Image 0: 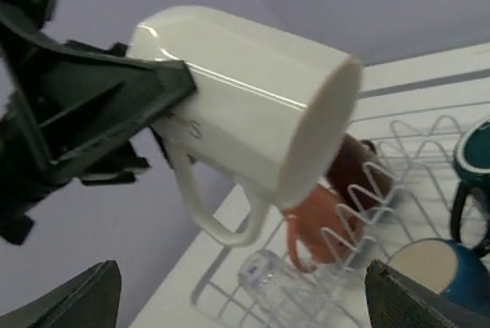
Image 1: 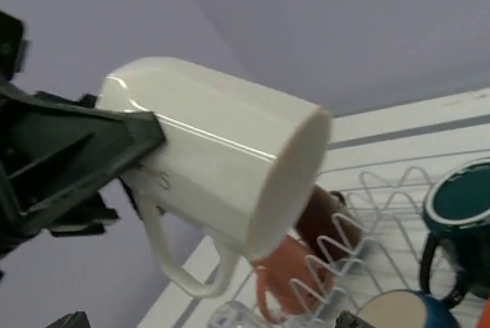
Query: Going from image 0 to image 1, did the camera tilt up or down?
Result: up
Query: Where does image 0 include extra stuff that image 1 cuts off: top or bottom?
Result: bottom
